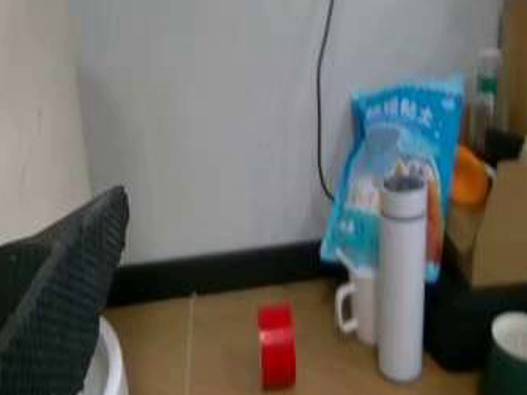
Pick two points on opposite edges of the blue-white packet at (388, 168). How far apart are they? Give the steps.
Real span ≈ 17.4 cm
Edge pixels: (347, 161), (452, 179)
Span in pixels = sqrt((452 - 347)^2 + (179 - 161)^2) = 107 px
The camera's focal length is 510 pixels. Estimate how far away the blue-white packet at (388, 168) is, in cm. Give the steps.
Depth = focal length * real span / span in pixels = 510 * 17.4 / 107 = 82.9 cm
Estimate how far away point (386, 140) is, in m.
0.83
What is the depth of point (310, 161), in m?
0.94
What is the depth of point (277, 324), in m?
0.73
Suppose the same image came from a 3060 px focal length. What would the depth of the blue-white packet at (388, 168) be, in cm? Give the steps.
Depth = focal length * real span / span in pixels = 3060 * 17.4 / 107 = 497.6 cm
